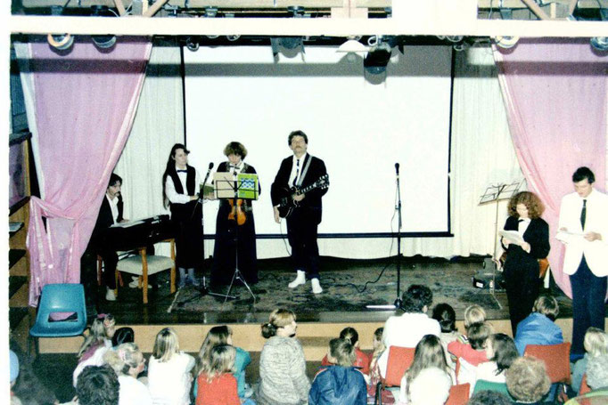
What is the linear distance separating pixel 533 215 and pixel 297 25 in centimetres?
389

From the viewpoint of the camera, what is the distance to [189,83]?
333 inches

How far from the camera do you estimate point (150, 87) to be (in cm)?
842

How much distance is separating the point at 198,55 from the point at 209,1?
2.23m

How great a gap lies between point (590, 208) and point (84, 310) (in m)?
4.34

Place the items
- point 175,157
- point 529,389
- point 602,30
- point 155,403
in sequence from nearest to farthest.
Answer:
1. point 602,30
2. point 529,389
3. point 155,403
4. point 175,157

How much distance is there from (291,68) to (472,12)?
6129 millimetres

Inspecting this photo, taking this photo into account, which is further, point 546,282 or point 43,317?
point 546,282

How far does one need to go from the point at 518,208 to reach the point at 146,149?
459cm

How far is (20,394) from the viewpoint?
3576 millimetres

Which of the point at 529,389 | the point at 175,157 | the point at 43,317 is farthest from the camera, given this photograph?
the point at 175,157

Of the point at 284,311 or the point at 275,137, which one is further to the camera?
the point at 275,137

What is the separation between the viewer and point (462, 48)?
7.54 meters

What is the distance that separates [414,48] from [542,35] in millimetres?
6004

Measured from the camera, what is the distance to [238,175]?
6.80 meters

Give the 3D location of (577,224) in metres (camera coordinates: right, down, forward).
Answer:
(2.27, 0.18, 5.87)

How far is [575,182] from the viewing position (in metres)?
5.68

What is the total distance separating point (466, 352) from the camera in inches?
181

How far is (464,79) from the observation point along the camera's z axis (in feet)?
28.7

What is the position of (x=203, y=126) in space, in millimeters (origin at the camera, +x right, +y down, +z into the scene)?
(-1209, -913, 8531)

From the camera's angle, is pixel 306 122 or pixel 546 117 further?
pixel 306 122

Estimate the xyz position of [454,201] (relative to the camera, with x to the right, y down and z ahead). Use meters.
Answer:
(1.91, -0.01, 9.01)

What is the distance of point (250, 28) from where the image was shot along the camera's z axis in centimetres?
262
